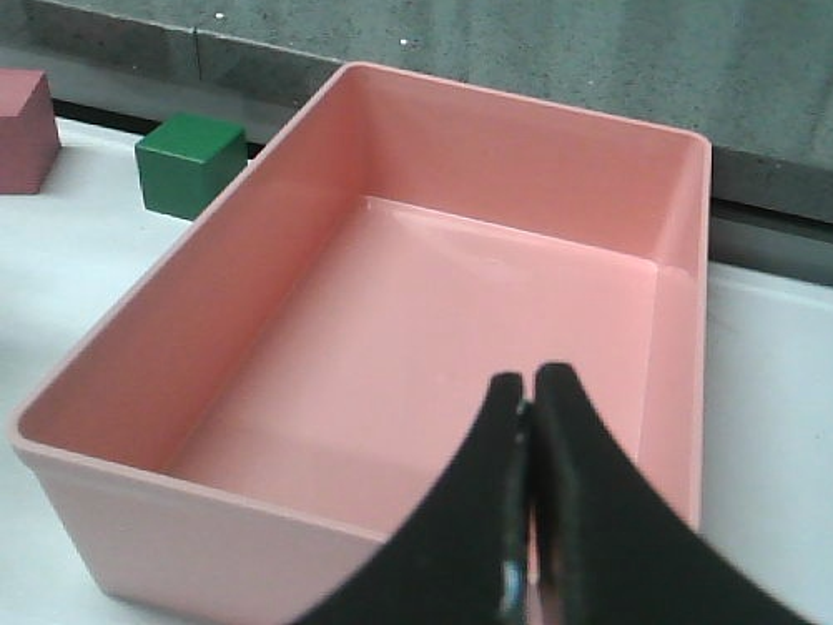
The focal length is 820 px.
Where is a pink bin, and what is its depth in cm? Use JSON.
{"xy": [501, 142], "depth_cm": 53.6}
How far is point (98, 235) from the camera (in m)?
0.520
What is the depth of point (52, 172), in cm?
56.4
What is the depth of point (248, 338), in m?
0.445
